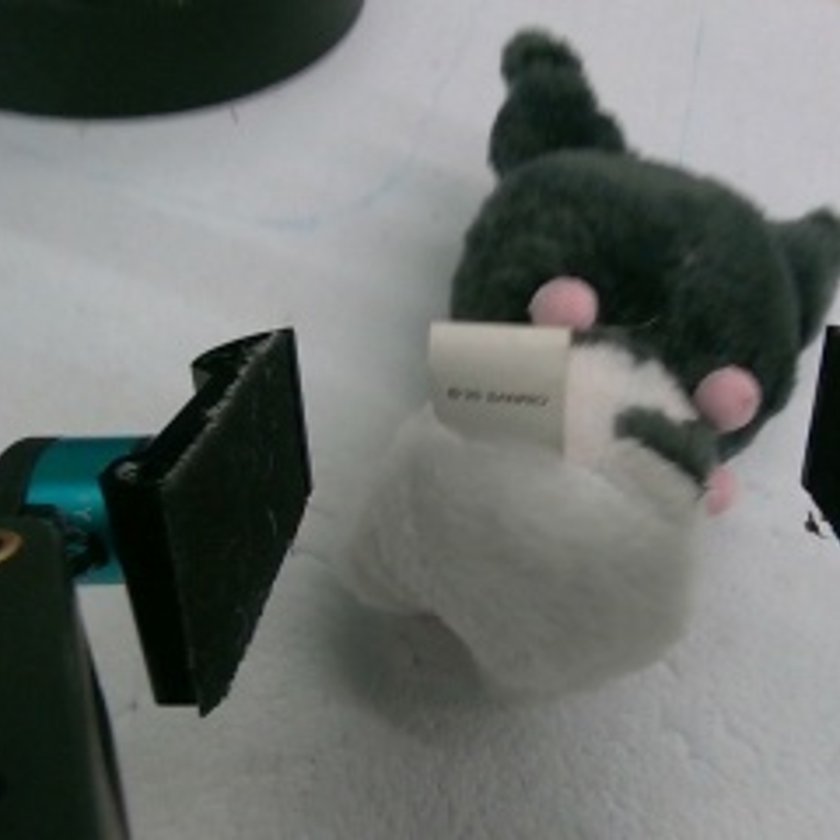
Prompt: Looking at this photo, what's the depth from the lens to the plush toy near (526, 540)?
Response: Approx. 4 in

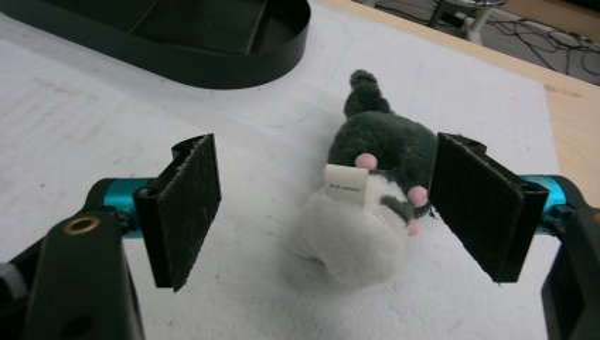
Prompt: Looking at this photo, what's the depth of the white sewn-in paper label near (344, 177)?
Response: Approx. 5 in

